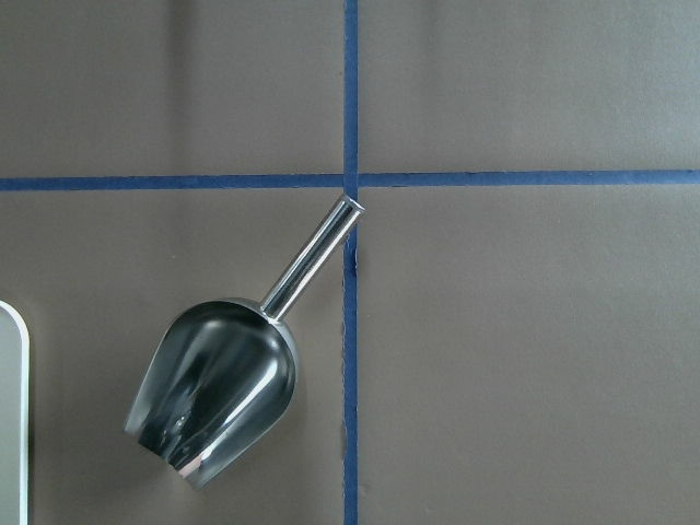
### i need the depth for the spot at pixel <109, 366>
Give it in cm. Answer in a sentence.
The range from the camera to the spot at pixel <109, 366> is 38.6 cm.

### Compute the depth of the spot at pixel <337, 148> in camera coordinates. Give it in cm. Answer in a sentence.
The estimated depth of the spot at pixel <337, 148> from the camera is 37.9 cm.

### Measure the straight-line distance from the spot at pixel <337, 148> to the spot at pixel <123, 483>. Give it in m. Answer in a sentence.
The estimated distance from the spot at pixel <123, 483> to the spot at pixel <337, 148> is 0.302 m.

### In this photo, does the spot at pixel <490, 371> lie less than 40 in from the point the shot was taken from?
Yes

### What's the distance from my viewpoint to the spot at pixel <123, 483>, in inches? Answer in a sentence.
The spot at pixel <123, 483> has a depth from the camera of 15.1 in.

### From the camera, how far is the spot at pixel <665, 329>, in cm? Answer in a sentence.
The spot at pixel <665, 329> appears at a camera distance of 36.8 cm.

